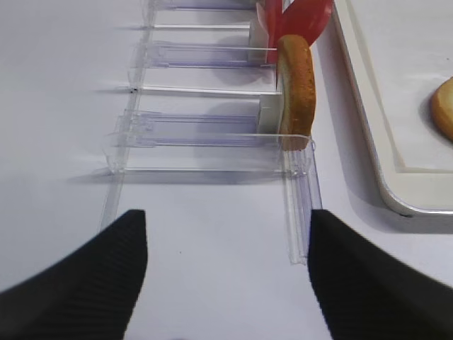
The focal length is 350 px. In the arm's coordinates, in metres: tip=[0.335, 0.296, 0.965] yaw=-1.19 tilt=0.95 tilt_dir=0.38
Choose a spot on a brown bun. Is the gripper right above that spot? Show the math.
Brown bun: at (442, 98)
Spot straight below the gripper: (227, 311)
Offset right in the image: about 0.219 m
Offset up in the image: about 0.195 m
Image right, in the arm's axes = (cos(yaw), sin(yaw)) = (cos(-1.19), sin(-1.19)) = (0.372, -0.928)
Image up, in the arm's axes = (-sin(yaw), cos(yaw)) = (0.928, 0.372)
Move = offset right * image right + offset up * image up = 0.219 * (0.372, -0.928) + 0.195 * (0.928, 0.372) = (0.262, -0.131) m
New position = tip + move = (0.335, 0.296) + (0.262, -0.131) = (0.597, 0.165) m
Distance to move = sqrt(0.262^2 + (-0.131)^2) = 0.293 m
Lined up (within 0.02 m)? 0.293 >= 0.02, so no
